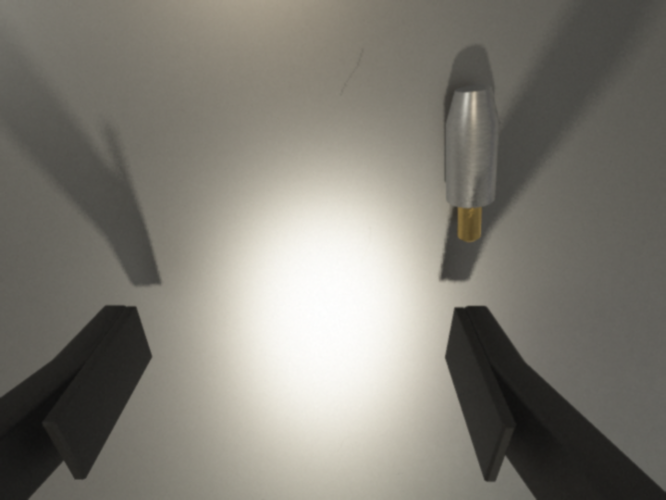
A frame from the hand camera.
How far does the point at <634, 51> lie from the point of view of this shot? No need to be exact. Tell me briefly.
Estimated at 3 in.
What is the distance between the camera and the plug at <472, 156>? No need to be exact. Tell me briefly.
Approximately 3 in.
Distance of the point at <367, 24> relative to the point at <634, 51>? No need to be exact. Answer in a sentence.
They're about 2 in apart.
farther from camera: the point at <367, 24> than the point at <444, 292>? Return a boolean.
false
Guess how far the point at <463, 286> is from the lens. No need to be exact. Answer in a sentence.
The depth is 4 in.
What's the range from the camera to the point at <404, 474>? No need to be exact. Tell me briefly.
Approximately 6 in.
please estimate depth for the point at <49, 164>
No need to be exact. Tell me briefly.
About 4 in.
